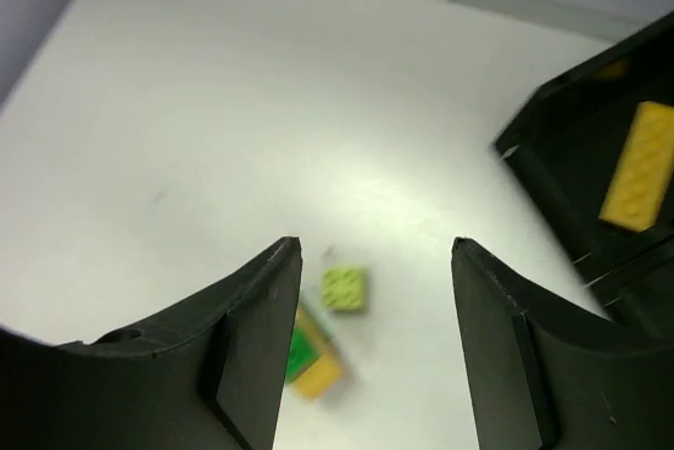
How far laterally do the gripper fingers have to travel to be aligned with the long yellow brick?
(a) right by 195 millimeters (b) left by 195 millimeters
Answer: (a) right by 195 millimeters
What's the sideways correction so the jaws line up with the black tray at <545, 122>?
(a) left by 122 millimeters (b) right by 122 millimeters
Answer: (b) right by 122 millimeters
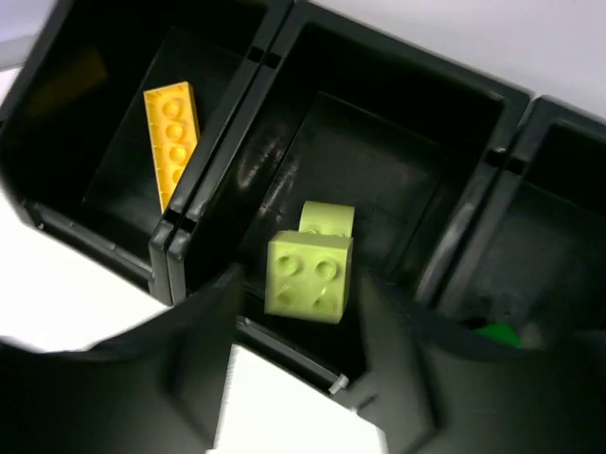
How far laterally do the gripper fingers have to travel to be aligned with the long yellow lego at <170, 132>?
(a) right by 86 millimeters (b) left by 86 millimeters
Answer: (b) left by 86 millimeters
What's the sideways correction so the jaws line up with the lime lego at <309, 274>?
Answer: Right by 5 millimeters.
